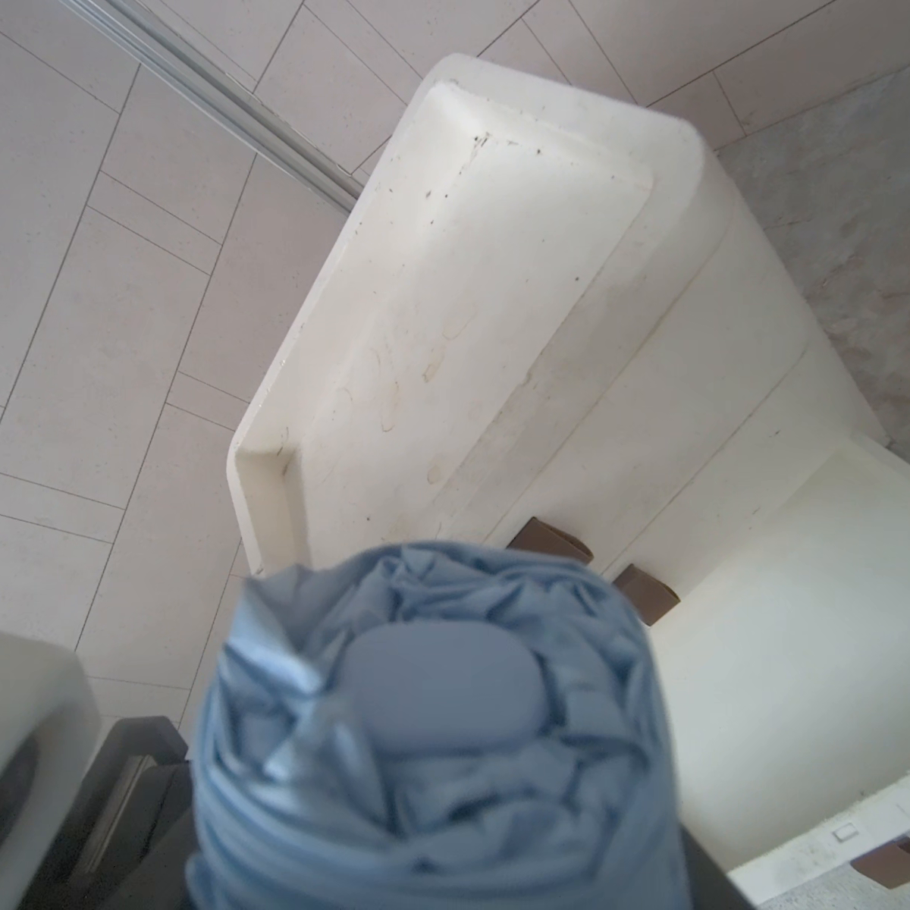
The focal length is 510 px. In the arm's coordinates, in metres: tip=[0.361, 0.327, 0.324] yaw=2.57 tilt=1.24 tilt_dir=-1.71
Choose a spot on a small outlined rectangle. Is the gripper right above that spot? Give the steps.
Small outlined rectangle: at (846, 830)
Spot straight below the gripper: (841, 807)
Error right in the image ≈ -0.001 m
Error up in the image ≈ -0.008 m
Image right, in the arm's axes = (cos(yaw), sin(yaw)) = (cos(2.57), sin(2.57)) = (-0.841, 0.541)
Image up, in the arm's axes = (-sin(yaw), cos(yaw)) = (-0.541, -0.841)
Move = error right × image right + error up × image up = -0.001 × (-0.841, 0.541) + (-0.008) × (-0.541, -0.841) = (0.005, 0.006) m
Goal = tip + move = (0.361, 0.327) + (0.005, 0.006) = (0.366, 0.333) m
Distance to move = √(0.005² + 0.006²) = 0.008 m
Lined up (within 0.02 m)? 0.008 < 0.02, so yes
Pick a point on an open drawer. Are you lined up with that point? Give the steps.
Open drawer: at (861, 613)
Spot straight below the gripper: (841, 807)
Error right in the image ≈ 0.021 m
Error up in the image ≈ 0.090 m
Image right, in the arm's axes = (cos(yaw), sin(yaw)) = (cos(2.57), sin(2.57)) = (-0.841, 0.541)
Image up, in the arm's axes = (-sin(yaw), cos(yaw)) = (-0.541, -0.841)
Move = error right × image right + error up × image up = 0.021 × (-0.841, 0.541) + 0.090 × (-0.541, -0.841) = (-0.066, -0.064) m
Goal = tip + move = (0.361, 0.327) + (-0.066, -0.064) = (0.295, 0.263) m
Distance to move = √((-0.066)² + (-0.064)²) = 0.092 m
Lined up (within 0.02 m)? 0.092 ≥ 0.02, so no
